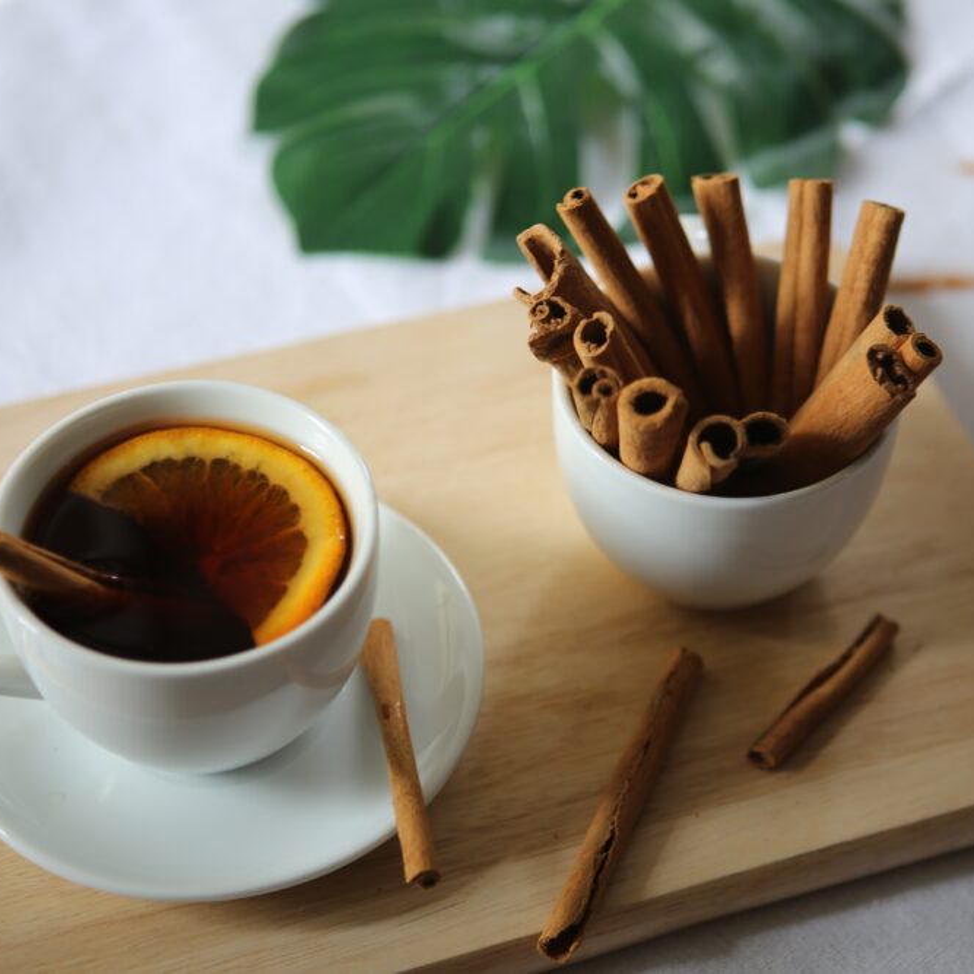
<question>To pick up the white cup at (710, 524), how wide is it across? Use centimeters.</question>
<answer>10 cm</answer>
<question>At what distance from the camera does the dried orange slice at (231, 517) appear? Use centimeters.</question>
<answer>52 cm</answer>
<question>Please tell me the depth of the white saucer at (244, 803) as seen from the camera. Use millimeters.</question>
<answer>525 mm</answer>
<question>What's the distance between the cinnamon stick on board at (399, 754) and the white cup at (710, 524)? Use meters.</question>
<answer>0.10 m</answer>
